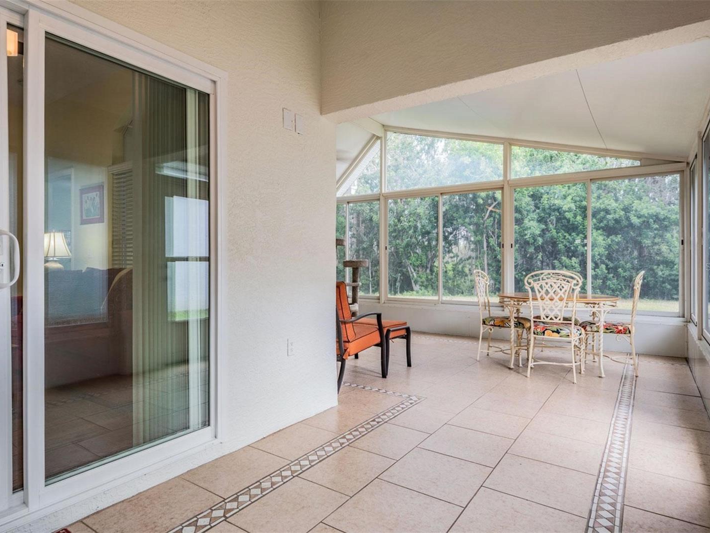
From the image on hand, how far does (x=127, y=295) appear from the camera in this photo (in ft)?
6.52

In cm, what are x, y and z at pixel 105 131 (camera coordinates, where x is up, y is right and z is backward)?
(60, -111, -191)

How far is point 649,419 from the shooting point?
9.89ft

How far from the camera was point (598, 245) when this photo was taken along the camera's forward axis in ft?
18.0

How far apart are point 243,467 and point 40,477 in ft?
3.00

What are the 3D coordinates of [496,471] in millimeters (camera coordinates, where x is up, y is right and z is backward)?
(-1056, 730, -2237)

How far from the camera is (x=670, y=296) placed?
16.7 feet

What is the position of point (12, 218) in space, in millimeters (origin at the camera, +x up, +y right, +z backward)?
(179, -1277, -1598)

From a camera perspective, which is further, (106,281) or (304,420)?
(304,420)

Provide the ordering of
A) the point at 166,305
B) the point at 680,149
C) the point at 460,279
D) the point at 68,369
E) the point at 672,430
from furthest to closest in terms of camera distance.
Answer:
the point at 460,279, the point at 680,149, the point at 672,430, the point at 166,305, the point at 68,369

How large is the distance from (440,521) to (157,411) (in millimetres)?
1415

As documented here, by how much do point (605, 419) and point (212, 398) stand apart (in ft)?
8.59

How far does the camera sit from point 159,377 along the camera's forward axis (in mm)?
2141

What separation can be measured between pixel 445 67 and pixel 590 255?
406 centimetres

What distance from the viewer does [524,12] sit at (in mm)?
2213

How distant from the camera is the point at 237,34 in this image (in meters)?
2.47

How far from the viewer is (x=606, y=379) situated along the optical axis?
4062 mm

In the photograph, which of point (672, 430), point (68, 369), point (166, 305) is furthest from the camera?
point (672, 430)

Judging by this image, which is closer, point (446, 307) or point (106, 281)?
point (106, 281)

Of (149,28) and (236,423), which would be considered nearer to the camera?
(149,28)

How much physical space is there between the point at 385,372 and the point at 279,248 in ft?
6.30

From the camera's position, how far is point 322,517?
181 centimetres

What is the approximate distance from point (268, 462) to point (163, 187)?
1541mm
